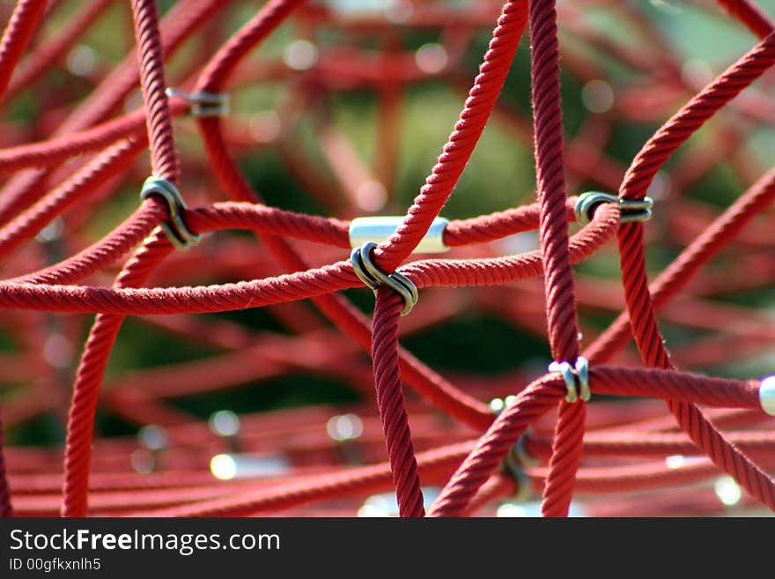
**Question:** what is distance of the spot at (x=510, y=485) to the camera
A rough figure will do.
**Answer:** approx. 47 inches

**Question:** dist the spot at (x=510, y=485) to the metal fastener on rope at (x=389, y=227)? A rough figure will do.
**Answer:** approx. 11 inches

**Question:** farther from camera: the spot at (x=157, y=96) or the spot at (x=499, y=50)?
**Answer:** the spot at (x=157, y=96)

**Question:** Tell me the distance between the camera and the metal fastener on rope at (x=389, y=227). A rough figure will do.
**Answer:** approx. 40 inches

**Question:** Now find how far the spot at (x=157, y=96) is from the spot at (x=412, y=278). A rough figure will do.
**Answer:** approx. 11 inches

